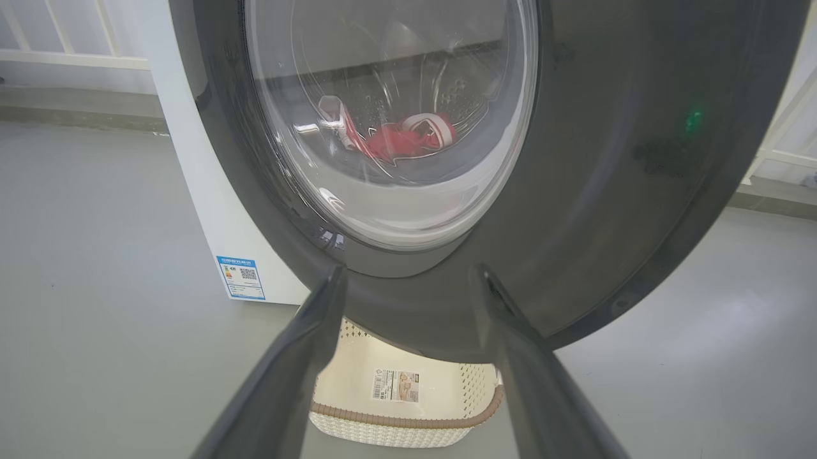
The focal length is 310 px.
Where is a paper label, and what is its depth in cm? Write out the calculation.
Position in the image: (396, 386)
Edges: (372, 384), (419, 387)
Span in pixels = √((419 − 372)² + (387 − 384)²) = 47 px
True span ≈ 8.2 cm
Distance = focal length × true span / span in pixels = 310 × 8.2 / 47 = 54.1 cm
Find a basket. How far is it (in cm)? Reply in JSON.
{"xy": [447, 402], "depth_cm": 53.4}
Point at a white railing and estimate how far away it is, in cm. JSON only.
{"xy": [112, 61], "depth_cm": 106.0}
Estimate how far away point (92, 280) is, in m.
0.64
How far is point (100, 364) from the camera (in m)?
0.51
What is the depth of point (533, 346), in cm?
7.0
